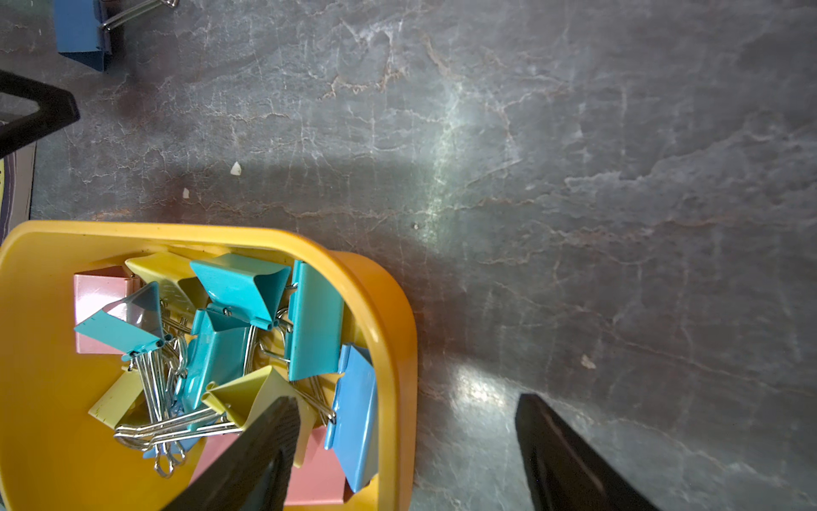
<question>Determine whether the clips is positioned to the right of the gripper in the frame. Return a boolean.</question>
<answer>False</answer>
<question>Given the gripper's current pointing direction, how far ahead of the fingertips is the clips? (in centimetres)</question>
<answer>6.1 centimeters forward.</answer>
